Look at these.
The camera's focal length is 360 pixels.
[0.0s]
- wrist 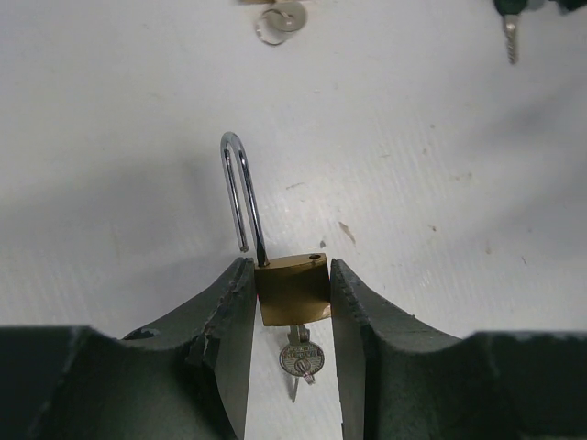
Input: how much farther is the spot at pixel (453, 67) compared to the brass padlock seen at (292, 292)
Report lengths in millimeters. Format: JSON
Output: {"value_mm": 83}
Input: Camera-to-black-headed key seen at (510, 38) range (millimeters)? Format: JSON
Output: {"value_mm": 233}
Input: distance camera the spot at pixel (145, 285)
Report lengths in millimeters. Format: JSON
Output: {"value_mm": 180}
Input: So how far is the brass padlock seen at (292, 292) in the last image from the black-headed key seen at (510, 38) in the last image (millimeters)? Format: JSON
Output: {"value_mm": 225}
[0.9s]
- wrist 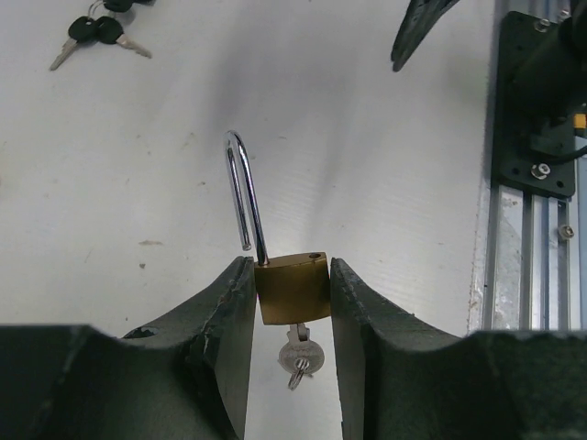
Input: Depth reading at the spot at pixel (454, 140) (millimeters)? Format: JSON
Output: {"value_mm": 308}
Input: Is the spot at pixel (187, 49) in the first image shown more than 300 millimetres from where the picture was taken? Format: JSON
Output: {"value": false}
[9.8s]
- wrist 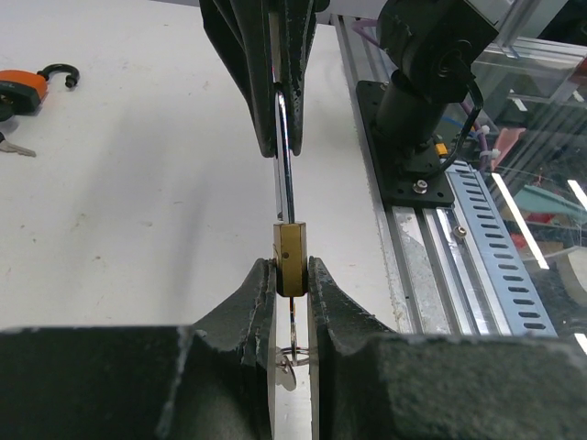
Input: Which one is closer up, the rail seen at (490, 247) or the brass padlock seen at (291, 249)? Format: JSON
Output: {"value": "brass padlock"}
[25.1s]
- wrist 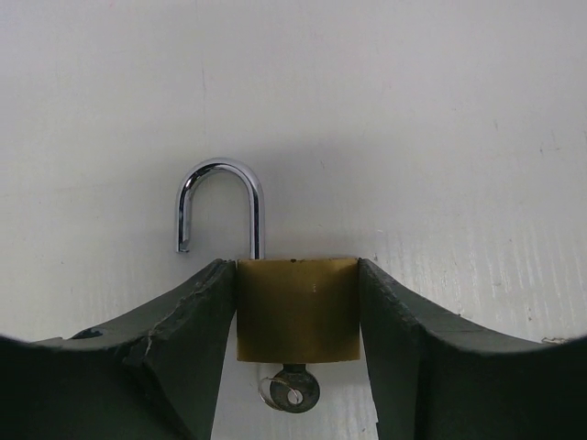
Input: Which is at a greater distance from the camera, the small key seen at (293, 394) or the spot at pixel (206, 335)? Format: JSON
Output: {"value": "small key seen at (293, 394)"}
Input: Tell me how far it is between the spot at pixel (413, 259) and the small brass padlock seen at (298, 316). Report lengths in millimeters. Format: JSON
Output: {"value_mm": 57}
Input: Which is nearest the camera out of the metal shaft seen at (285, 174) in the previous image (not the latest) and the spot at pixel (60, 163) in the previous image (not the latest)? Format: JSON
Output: {"value": "metal shaft seen at (285, 174) in the previous image (not the latest)"}
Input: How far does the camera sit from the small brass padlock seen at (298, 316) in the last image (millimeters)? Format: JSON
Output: {"value_mm": 129}
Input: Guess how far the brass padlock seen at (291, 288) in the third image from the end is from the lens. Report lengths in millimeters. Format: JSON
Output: {"value_mm": 140}
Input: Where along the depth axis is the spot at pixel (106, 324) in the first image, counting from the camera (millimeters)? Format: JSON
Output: {"value_mm": 175}
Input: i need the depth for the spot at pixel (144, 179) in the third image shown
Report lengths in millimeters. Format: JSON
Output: {"value_mm": 303}
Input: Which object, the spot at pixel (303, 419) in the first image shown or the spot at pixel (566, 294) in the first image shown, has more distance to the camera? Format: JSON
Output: {"value": "spot at pixel (566, 294) in the first image shown"}
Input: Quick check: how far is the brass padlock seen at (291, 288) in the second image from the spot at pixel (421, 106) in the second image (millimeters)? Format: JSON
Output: {"value_mm": 244}
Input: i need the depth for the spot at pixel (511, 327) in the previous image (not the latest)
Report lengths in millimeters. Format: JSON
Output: {"value_mm": 268}
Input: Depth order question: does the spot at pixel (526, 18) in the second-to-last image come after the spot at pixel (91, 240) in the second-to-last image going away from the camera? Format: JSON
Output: {"value": true}
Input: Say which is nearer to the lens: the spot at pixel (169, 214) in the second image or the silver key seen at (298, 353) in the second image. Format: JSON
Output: {"value": "silver key seen at (298, 353) in the second image"}
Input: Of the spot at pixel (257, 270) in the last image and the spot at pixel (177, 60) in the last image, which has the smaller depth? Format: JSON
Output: {"value": "spot at pixel (257, 270) in the last image"}
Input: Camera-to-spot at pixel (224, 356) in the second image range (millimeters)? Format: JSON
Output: {"value_mm": 84}
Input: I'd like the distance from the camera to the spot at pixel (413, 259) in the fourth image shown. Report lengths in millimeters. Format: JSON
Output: {"value_mm": 151}
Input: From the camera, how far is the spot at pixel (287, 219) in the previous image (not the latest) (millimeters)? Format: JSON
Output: {"value_mm": 132}
